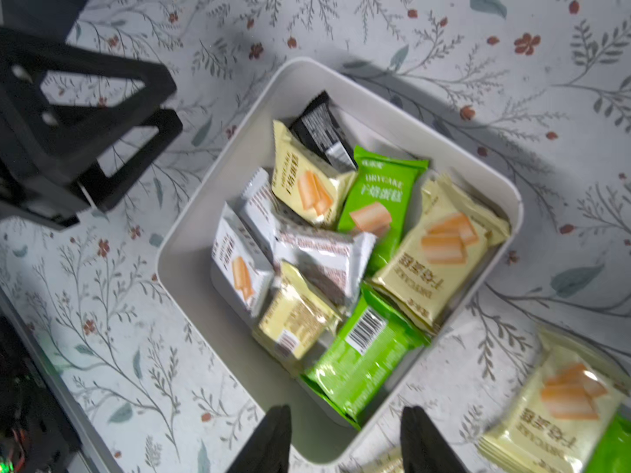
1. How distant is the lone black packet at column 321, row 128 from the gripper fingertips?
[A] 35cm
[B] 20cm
[B] 20cm
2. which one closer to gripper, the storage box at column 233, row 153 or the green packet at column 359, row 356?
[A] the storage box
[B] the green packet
[B] the green packet
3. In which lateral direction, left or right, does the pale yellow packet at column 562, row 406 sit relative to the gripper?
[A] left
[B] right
[B] right
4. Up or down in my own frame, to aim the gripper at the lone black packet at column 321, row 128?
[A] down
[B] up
[B] up
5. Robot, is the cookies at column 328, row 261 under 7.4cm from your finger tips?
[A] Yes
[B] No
[B] No
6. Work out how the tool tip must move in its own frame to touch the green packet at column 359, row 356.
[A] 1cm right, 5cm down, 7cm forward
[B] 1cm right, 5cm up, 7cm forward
[A] 1cm right, 5cm down, 7cm forward
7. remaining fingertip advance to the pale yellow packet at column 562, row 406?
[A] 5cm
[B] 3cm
[A] 5cm
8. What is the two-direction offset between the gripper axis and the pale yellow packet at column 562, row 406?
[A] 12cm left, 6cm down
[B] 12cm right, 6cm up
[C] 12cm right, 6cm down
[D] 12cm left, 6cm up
[C] 12cm right, 6cm down
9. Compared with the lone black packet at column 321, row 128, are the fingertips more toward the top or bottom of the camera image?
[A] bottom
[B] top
[A] bottom
